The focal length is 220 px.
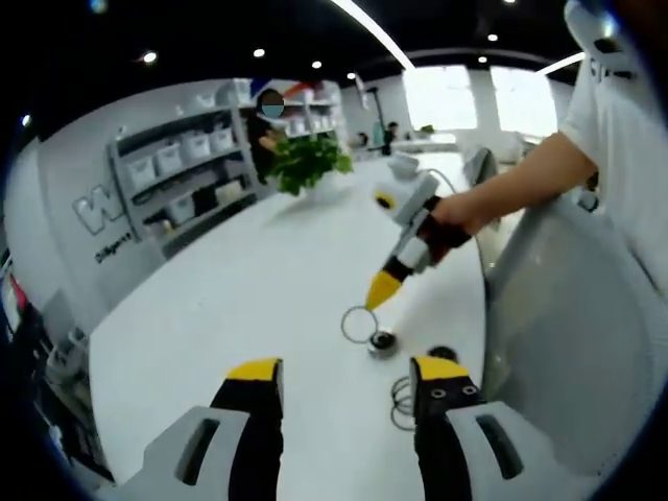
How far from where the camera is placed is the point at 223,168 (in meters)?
2.49

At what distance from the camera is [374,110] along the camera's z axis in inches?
162.49

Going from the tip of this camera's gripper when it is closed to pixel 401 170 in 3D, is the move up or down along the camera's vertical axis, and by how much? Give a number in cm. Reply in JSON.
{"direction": "up", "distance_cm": 16.3}

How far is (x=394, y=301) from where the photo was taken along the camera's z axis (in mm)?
357

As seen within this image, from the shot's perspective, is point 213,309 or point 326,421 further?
point 213,309

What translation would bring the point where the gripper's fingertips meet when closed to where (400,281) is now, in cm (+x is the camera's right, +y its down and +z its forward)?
(6.2, -3.2, 12.5)

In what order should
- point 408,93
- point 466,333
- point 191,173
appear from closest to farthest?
point 466,333, point 191,173, point 408,93

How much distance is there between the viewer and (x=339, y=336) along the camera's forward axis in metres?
0.32

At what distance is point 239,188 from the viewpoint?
2.47m

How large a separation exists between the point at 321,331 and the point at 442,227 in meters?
0.23

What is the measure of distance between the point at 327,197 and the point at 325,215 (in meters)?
0.17

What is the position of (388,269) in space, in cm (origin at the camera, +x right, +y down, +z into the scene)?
(5.3, 1.4, 24.3)

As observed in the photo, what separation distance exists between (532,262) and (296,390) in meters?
0.37

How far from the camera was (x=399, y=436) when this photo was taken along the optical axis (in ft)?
0.57

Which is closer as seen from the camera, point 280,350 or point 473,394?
point 473,394

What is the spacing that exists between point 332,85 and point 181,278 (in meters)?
4.81

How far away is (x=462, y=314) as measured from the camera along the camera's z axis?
0.29 meters

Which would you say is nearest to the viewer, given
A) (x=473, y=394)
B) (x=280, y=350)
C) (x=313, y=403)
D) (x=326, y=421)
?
(x=473, y=394)

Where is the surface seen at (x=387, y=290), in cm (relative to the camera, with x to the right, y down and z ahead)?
(5.2, 3.7, 24.2)

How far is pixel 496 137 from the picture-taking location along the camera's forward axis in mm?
3382

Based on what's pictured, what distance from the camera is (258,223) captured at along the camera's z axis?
2.989 feet

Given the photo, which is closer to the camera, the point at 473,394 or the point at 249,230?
the point at 473,394

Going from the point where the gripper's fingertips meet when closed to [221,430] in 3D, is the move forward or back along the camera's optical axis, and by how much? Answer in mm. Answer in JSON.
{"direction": "back", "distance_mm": 69}

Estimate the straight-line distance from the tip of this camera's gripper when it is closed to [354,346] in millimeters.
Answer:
195

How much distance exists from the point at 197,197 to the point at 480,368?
2632mm

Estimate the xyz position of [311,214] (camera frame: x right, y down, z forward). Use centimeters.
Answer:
(-11.1, -16.2, 83.0)

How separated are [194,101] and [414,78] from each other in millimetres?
4454
